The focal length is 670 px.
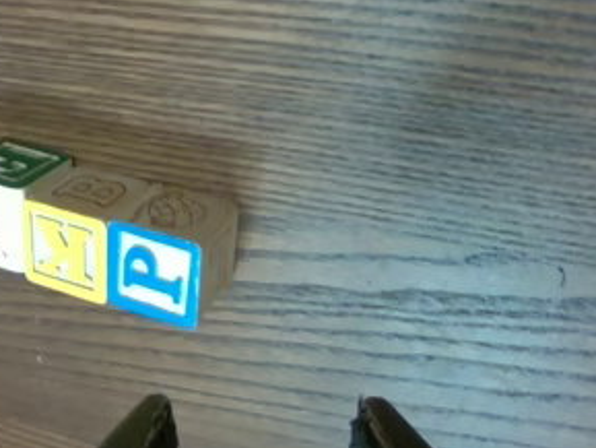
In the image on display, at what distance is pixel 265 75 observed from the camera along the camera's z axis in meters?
0.19

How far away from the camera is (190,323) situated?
0.648 feet

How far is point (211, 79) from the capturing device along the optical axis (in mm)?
196

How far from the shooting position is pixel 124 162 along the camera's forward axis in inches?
8.55

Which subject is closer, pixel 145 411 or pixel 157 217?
pixel 145 411

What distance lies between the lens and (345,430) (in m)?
0.24

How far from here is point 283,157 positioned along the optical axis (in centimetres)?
20.0

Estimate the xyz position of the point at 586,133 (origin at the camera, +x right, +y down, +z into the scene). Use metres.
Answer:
(0.073, -0.023, 0.173)

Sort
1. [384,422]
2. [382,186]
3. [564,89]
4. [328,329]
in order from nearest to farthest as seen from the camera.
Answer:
[384,422]
[564,89]
[382,186]
[328,329]

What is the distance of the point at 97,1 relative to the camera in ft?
0.64

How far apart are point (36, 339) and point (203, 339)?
0.252 ft

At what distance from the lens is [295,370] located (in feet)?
0.77

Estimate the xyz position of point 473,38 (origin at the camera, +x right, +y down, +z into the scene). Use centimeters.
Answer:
(4.4, -4.7, 17.0)

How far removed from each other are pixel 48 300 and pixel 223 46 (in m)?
0.13

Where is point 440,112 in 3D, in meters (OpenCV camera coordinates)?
(0.038, -0.030, 0.181)

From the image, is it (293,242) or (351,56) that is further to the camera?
(293,242)

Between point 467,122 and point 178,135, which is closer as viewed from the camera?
point 467,122

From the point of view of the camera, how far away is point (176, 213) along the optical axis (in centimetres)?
19.9

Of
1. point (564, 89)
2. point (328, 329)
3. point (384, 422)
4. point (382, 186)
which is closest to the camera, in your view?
point (384, 422)

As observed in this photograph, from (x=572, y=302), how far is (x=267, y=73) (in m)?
0.11

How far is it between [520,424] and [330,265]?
0.08 metres

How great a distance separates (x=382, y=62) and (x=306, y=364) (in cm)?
10.7
